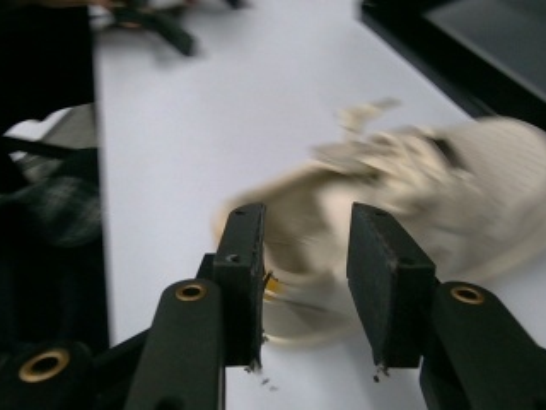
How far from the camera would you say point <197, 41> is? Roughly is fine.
36 cm.
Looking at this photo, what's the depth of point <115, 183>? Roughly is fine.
27 cm.
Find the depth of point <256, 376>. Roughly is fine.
17 cm.
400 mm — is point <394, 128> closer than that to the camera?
Yes.
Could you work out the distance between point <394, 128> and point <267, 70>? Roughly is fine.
12 cm.
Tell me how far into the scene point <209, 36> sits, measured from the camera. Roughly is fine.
36 cm.
